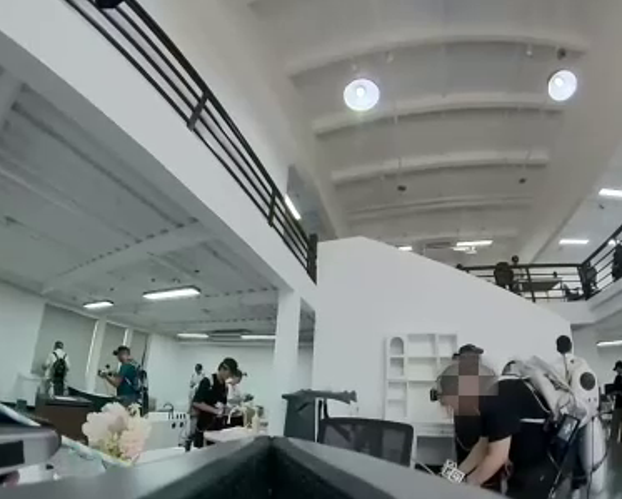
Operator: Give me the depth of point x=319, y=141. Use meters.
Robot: 6.190 m.
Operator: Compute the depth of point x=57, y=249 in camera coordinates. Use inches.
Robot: 108.2 in.
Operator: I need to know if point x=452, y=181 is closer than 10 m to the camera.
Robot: Yes.
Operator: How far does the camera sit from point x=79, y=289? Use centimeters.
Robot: 407.5 cm.
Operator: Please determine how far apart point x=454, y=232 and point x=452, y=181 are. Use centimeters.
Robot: 229.9 cm.
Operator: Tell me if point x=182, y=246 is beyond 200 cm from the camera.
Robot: Yes.
